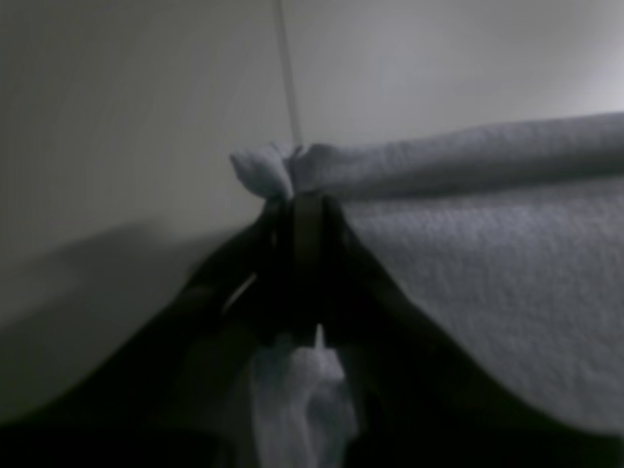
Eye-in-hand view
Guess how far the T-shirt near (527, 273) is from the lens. 13.7 centimetres
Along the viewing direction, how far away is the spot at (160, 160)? 15.3 centimetres
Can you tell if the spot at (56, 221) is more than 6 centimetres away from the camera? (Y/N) Y
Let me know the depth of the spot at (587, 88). 17.4 centimetres
